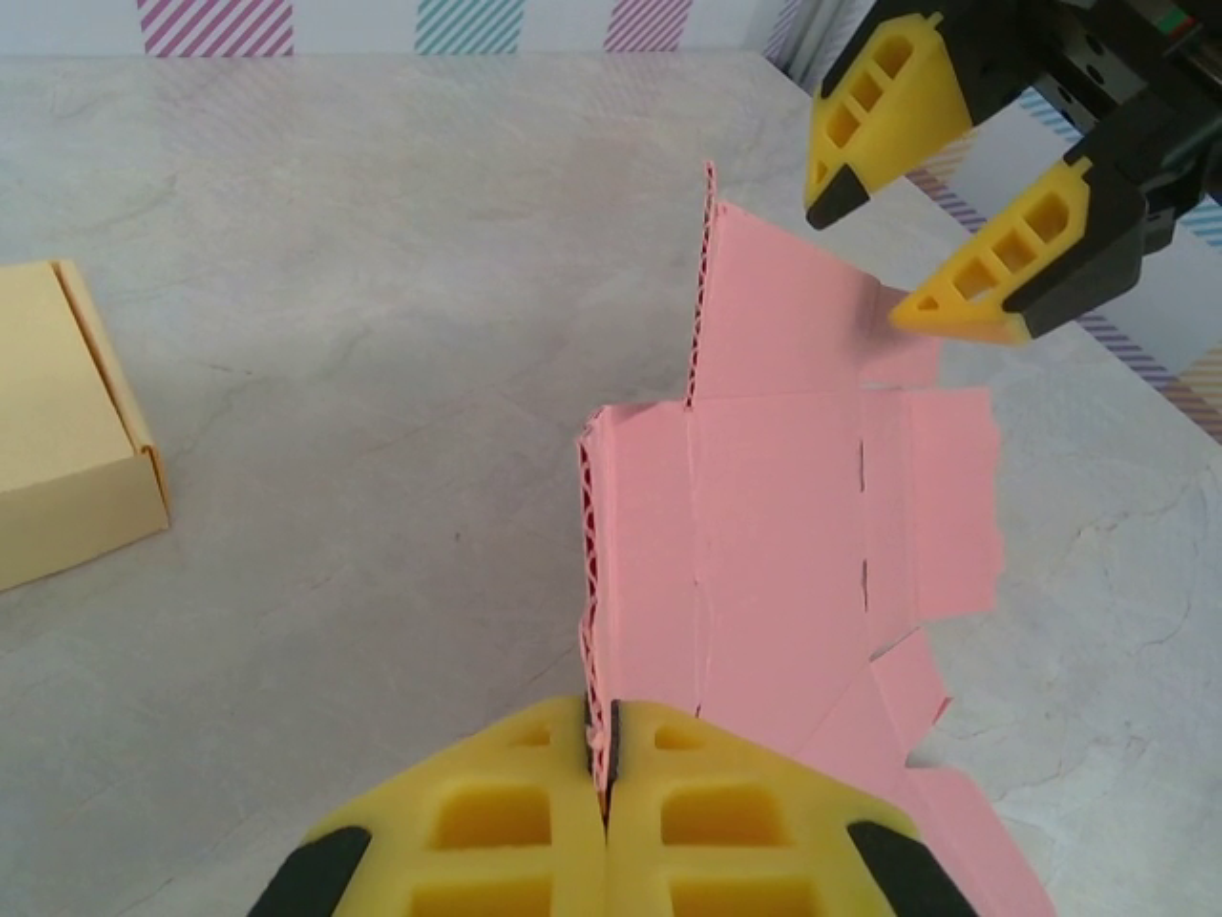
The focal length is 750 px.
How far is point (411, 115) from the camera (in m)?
0.491
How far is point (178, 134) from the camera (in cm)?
41.4
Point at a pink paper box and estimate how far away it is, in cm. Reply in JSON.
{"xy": [791, 514], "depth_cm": 19.8}
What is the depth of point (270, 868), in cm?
22.2
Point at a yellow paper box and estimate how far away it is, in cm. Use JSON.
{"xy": [83, 478], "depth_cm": 23.9}
